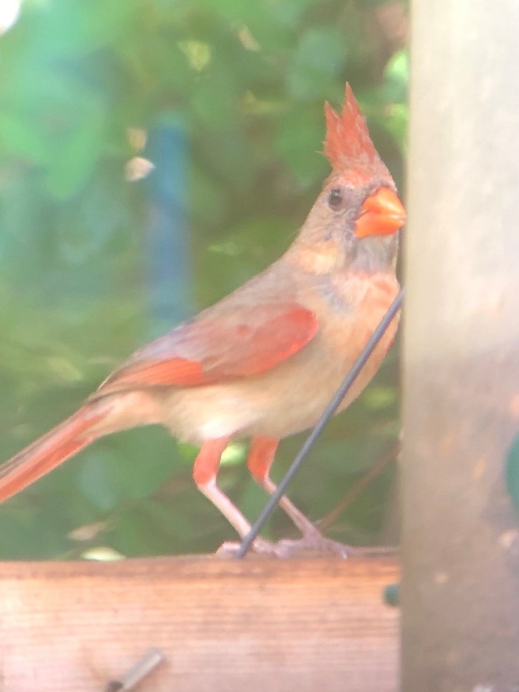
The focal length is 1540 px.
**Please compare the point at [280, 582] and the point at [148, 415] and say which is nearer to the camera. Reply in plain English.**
For the point at [280, 582] versus the point at [148, 415], closer to the camera is the point at [280, 582].

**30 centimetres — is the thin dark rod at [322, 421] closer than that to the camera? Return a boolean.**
False

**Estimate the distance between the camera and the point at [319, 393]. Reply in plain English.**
Relative to the camera, the point at [319, 393] sits at a depth of 76.1 centimetres.

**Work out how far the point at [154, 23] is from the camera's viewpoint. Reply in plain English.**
The camera sees the point at [154, 23] at a depth of 77.7 centimetres.

